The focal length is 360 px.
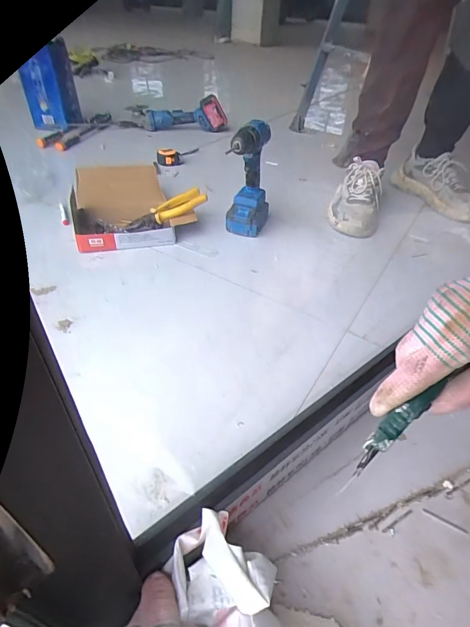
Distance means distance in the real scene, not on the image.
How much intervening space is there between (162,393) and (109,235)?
0.406 meters

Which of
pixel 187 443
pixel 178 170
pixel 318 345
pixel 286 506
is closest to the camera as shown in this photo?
pixel 286 506

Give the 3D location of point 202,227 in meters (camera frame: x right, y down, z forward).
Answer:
(-0.081, -0.214, 0.897)

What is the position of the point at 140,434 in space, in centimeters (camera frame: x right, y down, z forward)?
(-12.0, 15.4, 46.1)

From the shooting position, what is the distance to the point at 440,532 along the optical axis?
1.284 feet

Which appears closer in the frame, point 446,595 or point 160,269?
point 446,595

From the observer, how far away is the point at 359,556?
37.0 centimetres

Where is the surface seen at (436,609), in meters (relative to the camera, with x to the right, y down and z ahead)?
(0.191, 0.280, 0.341)

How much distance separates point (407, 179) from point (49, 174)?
1073 millimetres

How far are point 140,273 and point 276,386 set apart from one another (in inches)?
14.70

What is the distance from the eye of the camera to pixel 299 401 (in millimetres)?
514

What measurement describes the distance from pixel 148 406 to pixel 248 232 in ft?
1.638

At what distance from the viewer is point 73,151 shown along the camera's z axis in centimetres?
126.4

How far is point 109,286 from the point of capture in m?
0.695

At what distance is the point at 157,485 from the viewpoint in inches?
16.31

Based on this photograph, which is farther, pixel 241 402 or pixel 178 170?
pixel 178 170

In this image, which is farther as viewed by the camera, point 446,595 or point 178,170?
point 178,170

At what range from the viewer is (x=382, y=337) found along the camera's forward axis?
0.617 meters

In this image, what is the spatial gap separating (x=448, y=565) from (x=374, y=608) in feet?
0.305

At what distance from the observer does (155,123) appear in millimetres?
1473

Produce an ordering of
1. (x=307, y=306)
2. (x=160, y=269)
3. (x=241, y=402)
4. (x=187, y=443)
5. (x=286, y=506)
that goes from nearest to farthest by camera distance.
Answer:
(x=286, y=506), (x=187, y=443), (x=241, y=402), (x=307, y=306), (x=160, y=269)

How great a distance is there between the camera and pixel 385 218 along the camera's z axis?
982mm

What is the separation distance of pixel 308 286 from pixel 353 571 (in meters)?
0.485
